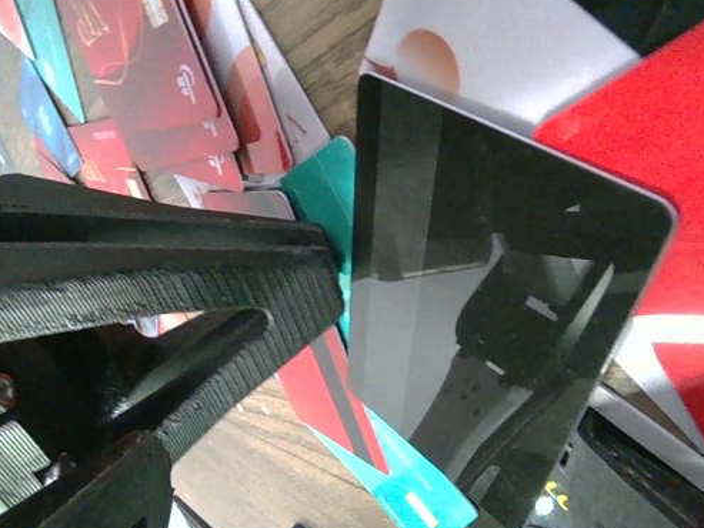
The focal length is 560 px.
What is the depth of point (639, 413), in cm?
8.4
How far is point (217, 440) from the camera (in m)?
0.329
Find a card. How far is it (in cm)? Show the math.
Location: (39, 110)
Edge pixels: (20, 75), (71, 176)
Size in the image = sqrt((71 - 20)^2 + (176 - 75)^2) = 113 px
Physical size: about 5.4 cm
Depth = focal length * physical size / size in the image = 560 * 5.4 / 113 = 26.8 cm
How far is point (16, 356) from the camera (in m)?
0.099
